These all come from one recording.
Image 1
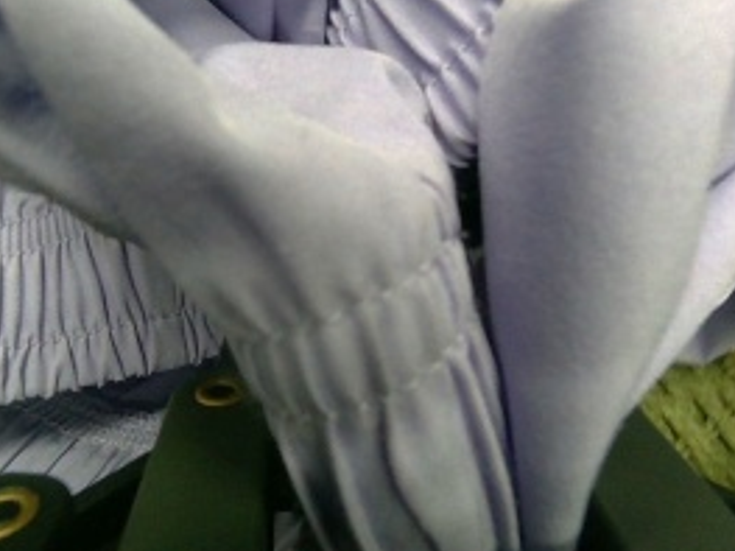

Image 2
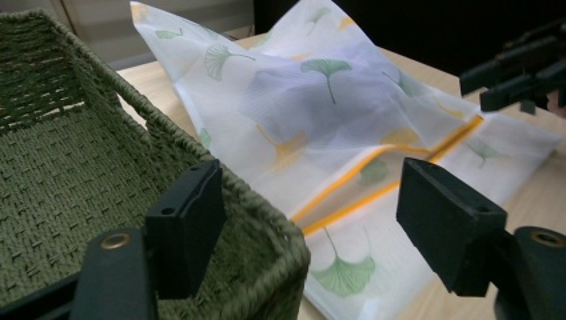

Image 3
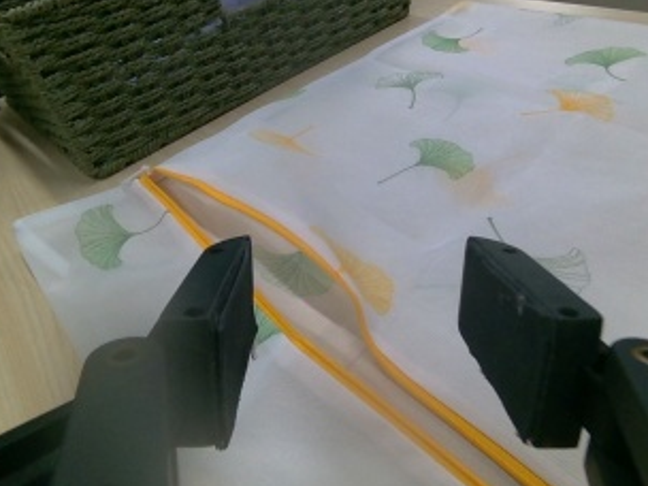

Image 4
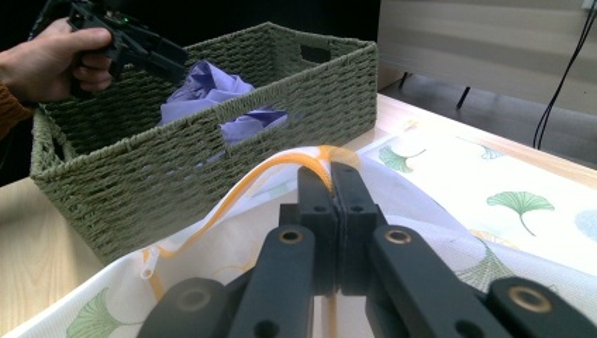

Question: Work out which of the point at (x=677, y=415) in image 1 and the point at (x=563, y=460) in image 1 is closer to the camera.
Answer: the point at (x=563, y=460) in image 1

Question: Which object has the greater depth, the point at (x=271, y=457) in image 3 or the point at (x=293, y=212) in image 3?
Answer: the point at (x=293, y=212) in image 3

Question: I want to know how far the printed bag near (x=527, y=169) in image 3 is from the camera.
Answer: around 28.8 centimetres

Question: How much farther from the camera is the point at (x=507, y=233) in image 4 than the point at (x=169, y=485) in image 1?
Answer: 21.8 centimetres

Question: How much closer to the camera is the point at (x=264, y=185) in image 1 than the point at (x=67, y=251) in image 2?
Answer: 17.8 centimetres

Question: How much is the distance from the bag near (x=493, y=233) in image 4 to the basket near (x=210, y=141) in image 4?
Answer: around 28.3 centimetres

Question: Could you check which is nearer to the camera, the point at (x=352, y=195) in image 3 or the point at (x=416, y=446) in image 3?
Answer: the point at (x=416, y=446) in image 3

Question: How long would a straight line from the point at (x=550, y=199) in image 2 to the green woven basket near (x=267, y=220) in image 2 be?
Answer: around 33.9 centimetres

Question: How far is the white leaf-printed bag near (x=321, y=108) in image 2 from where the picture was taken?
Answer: around 31.0 centimetres

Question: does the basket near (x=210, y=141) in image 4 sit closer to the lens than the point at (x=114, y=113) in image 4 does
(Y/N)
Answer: Y

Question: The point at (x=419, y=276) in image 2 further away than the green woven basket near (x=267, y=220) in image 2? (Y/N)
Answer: Y

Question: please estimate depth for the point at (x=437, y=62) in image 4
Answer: around 141.5 centimetres

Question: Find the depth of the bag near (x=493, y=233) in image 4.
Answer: around 28.3 centimetres

